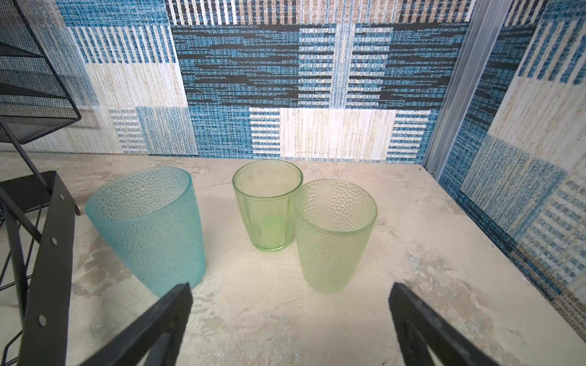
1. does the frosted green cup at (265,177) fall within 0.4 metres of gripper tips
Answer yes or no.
yes
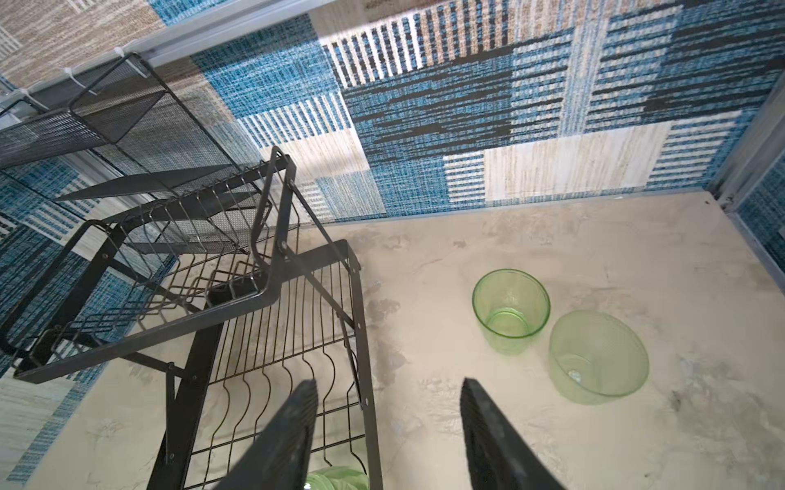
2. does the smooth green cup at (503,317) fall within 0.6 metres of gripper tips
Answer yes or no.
yes
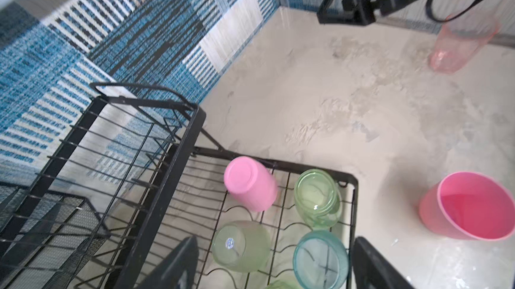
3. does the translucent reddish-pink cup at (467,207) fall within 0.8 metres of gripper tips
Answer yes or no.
yes
